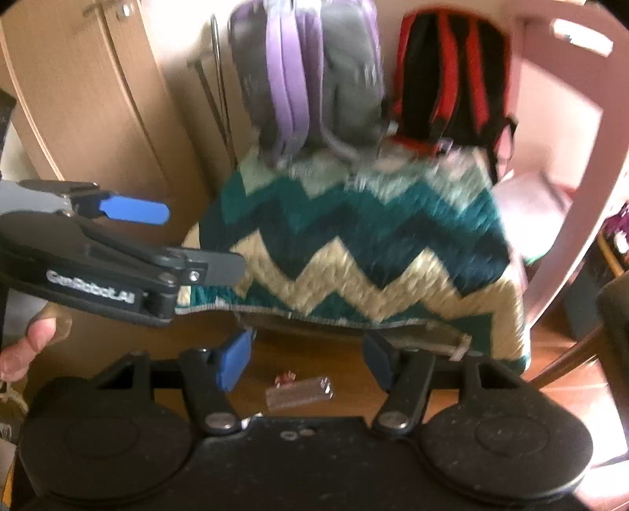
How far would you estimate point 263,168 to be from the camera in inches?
26.67

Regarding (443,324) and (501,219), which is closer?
(501,219)

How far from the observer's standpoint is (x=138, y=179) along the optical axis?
93.5cm

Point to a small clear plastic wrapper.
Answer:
[299,392]

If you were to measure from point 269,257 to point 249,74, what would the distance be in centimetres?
40.8

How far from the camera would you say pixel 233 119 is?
30.66 inches

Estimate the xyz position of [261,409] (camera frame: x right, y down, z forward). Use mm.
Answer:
(-120, 367, 692)

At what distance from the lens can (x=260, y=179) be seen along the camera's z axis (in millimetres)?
648

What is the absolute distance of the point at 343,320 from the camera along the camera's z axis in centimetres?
57.4

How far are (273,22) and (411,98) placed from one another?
0.35m

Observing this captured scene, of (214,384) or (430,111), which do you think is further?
(430,111)

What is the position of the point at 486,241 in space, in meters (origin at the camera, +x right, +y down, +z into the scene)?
(0.304, -0.044, 0.430)

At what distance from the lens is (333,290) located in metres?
0.50

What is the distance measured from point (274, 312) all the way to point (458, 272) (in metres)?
0.38

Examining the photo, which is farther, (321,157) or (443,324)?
(321,157)

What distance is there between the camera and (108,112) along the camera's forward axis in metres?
0.71

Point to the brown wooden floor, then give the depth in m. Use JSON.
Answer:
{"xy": [352, 394], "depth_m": 0.681}

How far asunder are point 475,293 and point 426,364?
1.363 ft

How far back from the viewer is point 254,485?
0.129 ft
